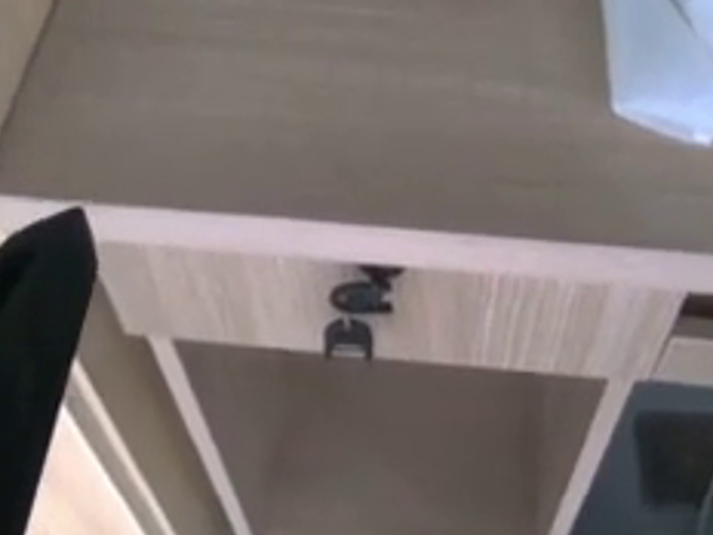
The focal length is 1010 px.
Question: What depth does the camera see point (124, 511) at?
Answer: ~28.2 inches

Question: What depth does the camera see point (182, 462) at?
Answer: ~30.9 inches

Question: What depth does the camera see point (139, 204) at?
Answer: ~17.0 inches

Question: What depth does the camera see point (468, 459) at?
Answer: ~38.3 inches

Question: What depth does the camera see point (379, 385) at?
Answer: ~40.0 inches

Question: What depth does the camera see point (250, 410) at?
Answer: ~33.1 inches

